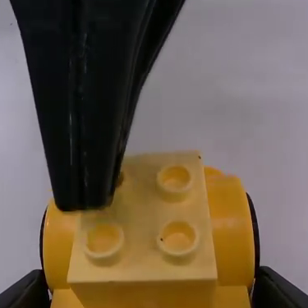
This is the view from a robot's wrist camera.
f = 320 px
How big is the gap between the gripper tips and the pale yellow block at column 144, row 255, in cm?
Roughly 2.5 cm.

